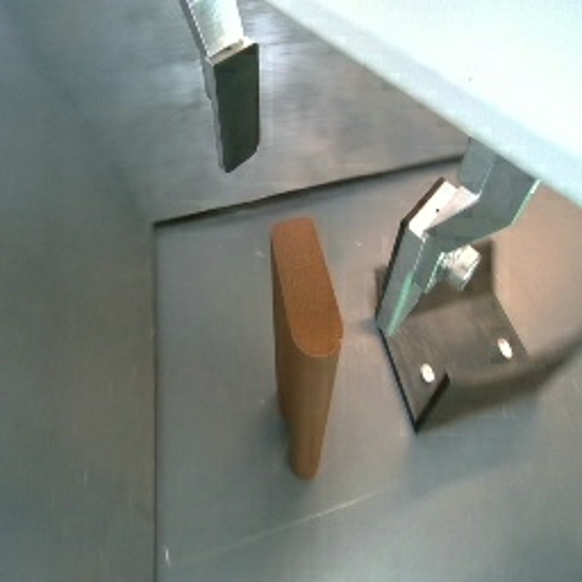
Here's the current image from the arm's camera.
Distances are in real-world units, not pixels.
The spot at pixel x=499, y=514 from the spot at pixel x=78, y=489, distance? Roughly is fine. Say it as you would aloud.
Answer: two hundred ninety-five millimetres
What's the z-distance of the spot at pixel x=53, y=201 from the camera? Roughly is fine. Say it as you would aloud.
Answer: two hundred ninety-five millimetres
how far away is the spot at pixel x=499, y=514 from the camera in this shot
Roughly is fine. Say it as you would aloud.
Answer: two hundred sixty-two millimetres
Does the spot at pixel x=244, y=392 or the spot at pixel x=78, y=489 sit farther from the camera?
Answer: the spot at pixel x=244, y=392
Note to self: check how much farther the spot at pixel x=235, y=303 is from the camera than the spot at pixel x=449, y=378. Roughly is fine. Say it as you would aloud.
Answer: one hundred fifteen millimetres
